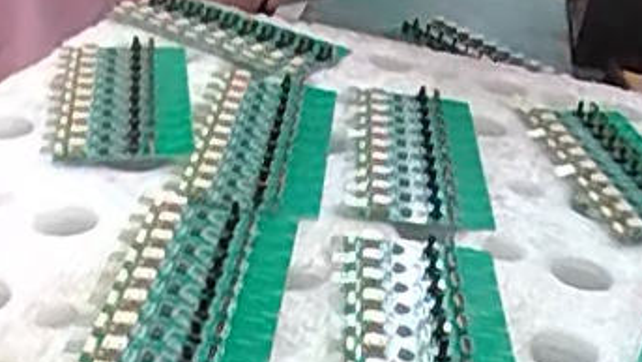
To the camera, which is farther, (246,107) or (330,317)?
(246,107)

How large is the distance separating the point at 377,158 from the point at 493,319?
0.122 meters

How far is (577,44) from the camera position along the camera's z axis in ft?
2.594

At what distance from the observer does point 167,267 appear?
0.411 meters

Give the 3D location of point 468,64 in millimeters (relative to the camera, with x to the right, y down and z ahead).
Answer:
(93, -73, 651)

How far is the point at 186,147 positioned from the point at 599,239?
0.197m

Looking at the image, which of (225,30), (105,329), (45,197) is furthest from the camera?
(225,30)

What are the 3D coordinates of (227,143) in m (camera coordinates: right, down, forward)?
(-0.045, -0.018, 0.505)

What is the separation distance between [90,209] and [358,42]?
242 millimetres

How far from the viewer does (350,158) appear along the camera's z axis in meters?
0.509

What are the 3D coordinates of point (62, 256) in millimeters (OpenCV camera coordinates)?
(-102, 29, 422)

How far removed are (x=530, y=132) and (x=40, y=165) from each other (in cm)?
25.1

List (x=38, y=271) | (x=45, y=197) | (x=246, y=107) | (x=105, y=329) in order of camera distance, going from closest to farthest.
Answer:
(x=105, y=329)
(x=38, y=271)
(x=45, y=197)
(x=246, y=107)

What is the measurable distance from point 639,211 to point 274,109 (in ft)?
0.632

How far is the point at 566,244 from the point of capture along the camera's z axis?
1.508 ft

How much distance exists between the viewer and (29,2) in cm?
98.7

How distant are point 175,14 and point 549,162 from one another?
265mm

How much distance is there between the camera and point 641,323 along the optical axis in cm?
41.0

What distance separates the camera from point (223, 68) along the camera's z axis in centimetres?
58.4

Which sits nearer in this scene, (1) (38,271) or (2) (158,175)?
(1) (38,271)

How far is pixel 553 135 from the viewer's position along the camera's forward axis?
540 mm

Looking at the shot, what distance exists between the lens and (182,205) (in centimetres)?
45.1

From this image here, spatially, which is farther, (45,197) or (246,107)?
(246,107)
